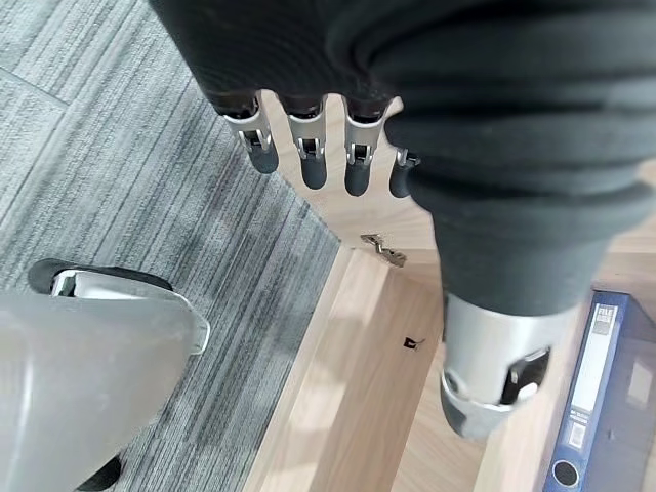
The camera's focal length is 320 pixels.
The distance from the camera to the spot at pixel (237, 293) is 613 mm.
The z-distance from the camera to the spot at pixel (67, 34) is 467 mm.
From the spot at pixel (482, 126) to the spot at pixel (113, 222) it is 596 mm.
Between the spot at pixel (231, 203) and the spot at pixel (107, 452), the distance is 485 mm.
The scene depth at the spot at pixel (171, 178) is 546 mm.
